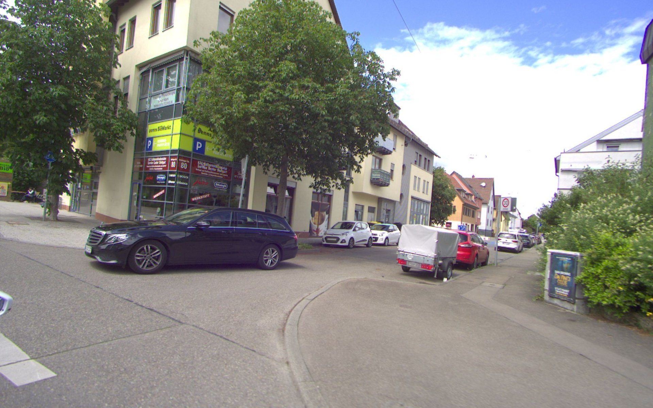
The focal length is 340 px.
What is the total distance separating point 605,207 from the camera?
752 cm

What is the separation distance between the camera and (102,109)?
1437cm

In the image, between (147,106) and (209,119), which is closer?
(209,119)

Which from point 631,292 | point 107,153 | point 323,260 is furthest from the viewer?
point 107,153

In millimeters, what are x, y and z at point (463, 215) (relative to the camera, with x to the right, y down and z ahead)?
(21892, 383, 54291)

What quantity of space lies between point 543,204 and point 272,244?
1040cm

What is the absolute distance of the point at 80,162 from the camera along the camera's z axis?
18.0 metres

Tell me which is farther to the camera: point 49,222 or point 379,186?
point 379,186

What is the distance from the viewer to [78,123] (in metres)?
16.8

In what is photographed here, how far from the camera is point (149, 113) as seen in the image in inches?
624

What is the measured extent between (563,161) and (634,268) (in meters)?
22.7

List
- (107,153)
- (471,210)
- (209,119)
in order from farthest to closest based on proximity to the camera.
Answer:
(471,210), (107,153), (209,119)

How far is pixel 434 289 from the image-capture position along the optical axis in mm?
7977

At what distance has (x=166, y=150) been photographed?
14712 mm

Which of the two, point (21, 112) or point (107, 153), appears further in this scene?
point (107, 153)

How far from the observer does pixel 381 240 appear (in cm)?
2166

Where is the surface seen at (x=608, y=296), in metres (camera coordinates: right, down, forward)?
(4.98, 1.43, 5.97)

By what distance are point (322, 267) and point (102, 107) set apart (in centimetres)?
1209

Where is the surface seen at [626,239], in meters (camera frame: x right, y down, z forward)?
(5.65, 0.48, 6.35)

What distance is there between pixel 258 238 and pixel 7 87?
12972 millimetres

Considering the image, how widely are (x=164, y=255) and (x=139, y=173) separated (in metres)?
11.2

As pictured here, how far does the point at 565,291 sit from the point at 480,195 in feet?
240

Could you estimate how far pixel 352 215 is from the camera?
28.6 m
